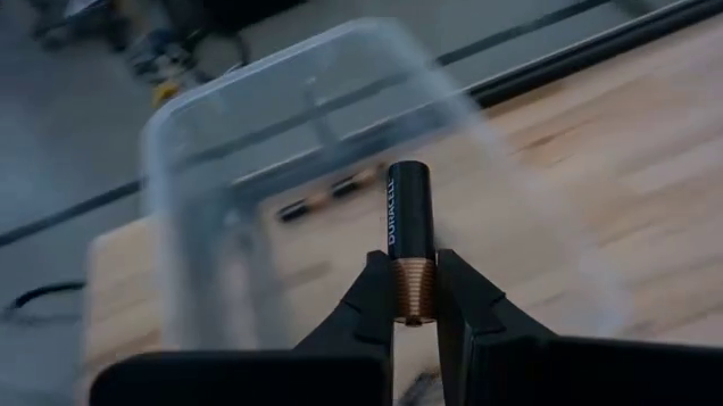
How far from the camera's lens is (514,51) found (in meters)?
1.66

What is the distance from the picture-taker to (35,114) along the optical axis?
6.907 feet

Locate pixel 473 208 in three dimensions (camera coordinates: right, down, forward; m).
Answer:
(0.102, 0.005, 0.335)

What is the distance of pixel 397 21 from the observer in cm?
194.4

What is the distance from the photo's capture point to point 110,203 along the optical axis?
65.62 inches

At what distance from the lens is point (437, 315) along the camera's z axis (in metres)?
0.07

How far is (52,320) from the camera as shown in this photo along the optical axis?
4.629ft

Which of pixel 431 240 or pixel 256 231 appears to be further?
pixel 256 231

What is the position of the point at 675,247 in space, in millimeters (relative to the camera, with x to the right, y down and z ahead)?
(247, 35, 285)

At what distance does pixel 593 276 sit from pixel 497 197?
100mm

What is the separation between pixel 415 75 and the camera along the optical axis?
227mm

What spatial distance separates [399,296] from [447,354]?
0.075 feet

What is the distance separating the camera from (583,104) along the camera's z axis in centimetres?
37.5

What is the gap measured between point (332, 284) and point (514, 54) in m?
1.68

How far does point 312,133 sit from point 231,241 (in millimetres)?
128

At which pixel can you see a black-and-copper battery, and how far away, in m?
[407, 237], 0.098 m

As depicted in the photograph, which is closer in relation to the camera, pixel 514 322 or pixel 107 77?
pixel 514 322

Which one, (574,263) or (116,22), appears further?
(116,22)
